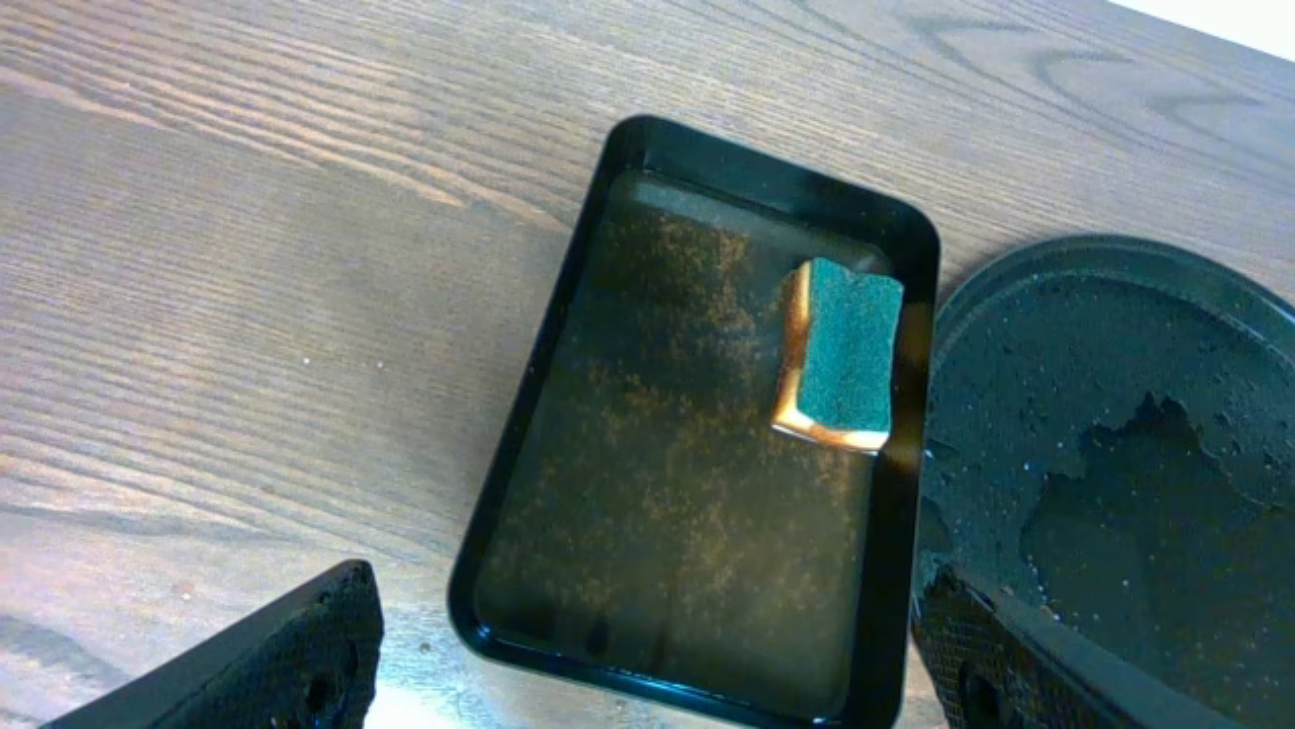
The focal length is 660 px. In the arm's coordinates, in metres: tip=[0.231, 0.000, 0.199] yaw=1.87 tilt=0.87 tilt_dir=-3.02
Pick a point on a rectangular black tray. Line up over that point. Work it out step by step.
Rectangular black tray: at (684, 565)
Where the gripper would land: (553, 622)
Error right in the image ≈ 0.058 m
Error up in the image ≈ 0.025 m
Image right, in the arm's axes = (cos(yaw), sin(yaw)) = (cos(1.87), sin(1.87)) = (-0.295, 0.956)
Image up, in the arm's axes = (-sin(yaw), cos(yaw)) = (-0.956, -0.295)
Move = error right × image right + error up × image up = 0.058 × (-0.295, 0.956) + 0.025 × (-0.956, -0.295) = (-0.041, 0.048) m
Target = tip + move = (0.231, 0.000) + (-0.041, 0.048) = (0.190, 0.048) m
Distance to move = √((-0.041)² + 0.048²) = 0.063 m
Lined up already (within 0.02 m)? 0.063 ≥ 0.02, so no
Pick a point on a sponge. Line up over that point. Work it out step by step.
Sponge: at (842, 306)
Where the gripper would land: (553, 622)
Error right in the image ≈ 0.135 m
Error up in the image ≈ 0.152 m
Image right, in the arm's axes = (cos(yaw), sin(yaw)) = (cos(1.87), sin(1.87)) = (-0.295, 0.956)
Image up, in the arm's axes = (-sin(yaw), cos(yaw)) = (-0.956, -0.295)
Move = error right × image right + error up × image up = 0.135 × (-0.295, 0.956) + 0.152 × (-0.956, -0.295) = (-0.185, 0.084) m
Target = tip + move = (0.231, 0.000) + (-0.185, 0.084) = (0.046, 0.084) m
Distance to move = √((-0.185)² + 0.084²) = 0.203 m
Lined up already (within 0.02 m)? 0.203 ≥ 0.02, so no
